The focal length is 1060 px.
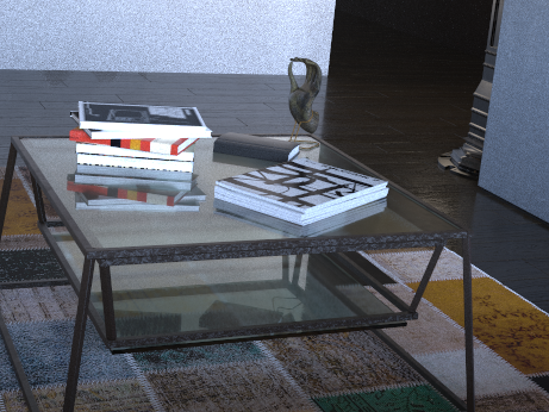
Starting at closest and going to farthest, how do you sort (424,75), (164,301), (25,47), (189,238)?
(189,238) → (164,301) → (25,47) → (424,75)

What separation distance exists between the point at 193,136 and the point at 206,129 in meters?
0.04

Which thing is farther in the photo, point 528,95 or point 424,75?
point 424,75

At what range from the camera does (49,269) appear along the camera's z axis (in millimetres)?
2743

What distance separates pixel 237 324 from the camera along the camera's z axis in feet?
6.75

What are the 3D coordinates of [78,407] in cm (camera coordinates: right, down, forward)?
(-38, 39, 208)

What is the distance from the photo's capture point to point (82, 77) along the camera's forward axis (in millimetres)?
5179

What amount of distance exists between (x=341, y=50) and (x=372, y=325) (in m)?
4.89

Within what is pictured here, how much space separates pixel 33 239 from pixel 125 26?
2632mm

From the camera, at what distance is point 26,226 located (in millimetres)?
3035

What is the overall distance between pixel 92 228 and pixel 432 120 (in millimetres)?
3322

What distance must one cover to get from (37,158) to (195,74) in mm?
3342

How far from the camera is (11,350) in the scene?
223cm

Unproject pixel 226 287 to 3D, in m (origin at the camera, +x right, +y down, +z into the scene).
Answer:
(-0.10, 0.17, 2.23)

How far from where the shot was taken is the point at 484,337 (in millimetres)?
2574

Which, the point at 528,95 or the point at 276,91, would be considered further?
the point at 276,91

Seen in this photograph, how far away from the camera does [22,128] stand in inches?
163

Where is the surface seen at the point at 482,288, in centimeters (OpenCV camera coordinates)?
(57, 23, 289)

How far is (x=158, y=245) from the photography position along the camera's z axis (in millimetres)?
1813

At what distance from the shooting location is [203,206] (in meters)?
2.05

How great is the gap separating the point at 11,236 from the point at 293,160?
3.33ft

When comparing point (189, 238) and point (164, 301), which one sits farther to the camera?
point (164, 301)

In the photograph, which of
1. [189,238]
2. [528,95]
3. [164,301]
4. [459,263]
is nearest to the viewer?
[189,238]
